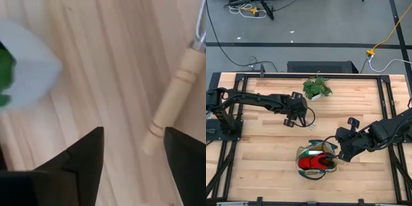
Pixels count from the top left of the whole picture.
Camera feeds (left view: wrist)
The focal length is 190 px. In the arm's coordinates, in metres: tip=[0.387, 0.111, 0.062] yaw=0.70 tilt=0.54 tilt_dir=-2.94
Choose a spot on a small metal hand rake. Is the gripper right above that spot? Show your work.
Small metal hand rake: at (177, 91)
Where the gripper would land: (161, 121)
Error right in the image ≈ 0.013 m
Error up in the image ≈ 0.026 m
Image right, in the arm's axes = (cos(yaw), sin(yaw)) = (cos(0.70), sin(0.70)) = (0.765, 0.644)
Image up, in the arm's axes = (-sin(yaw), cos(yaw)) = (-0.644, 0.765)
Move = error right * image right + error up * image up = 0.013 * (0.765, 0.644) + 0.026 * (-0.644, 0.765) = (-0.007, 0.028) m
New position = tip + move = (0.387, 0.111) + (-0.007, 0.028) = (0.380, 0.139) m
Length of the move = sqrt((-0.007)^2 + 0.028^2) = 0.029 m
Lined up (within 0.02 m)? 0.029 >= 0.02, so no
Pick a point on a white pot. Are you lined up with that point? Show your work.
White pot: at (28, 63)
Where the gripper would land: (161, 121)
Error right in the image ≈ -0.102 m
Error up in the image ≈ 0.050 m
Image right, in the arm's axes = (cos(yaw), sin(yaw)) = (cos(0.70), sin(0.70)) = (0.765, 0.644)
Image up, in the arm's axes = (-sin(yaw), cos(yaw)) = (-0.644, 0.765)
Move = error right * image right + error up * image up = -0.102 * (0.765, 0.644) + 0.050 * (-0.644, 0.765) = (-0.110, -0.027) m
New position = tip + move = (0.387, 0.111) + (-0.110, -0.027) = (0.277, 0.084) m
Length of the move = sqrt((-0.110)^2 + (-0.027)^2) = 0.113 m
Lined up (within 0.02 m)? 0.113 >= 0.02, so no
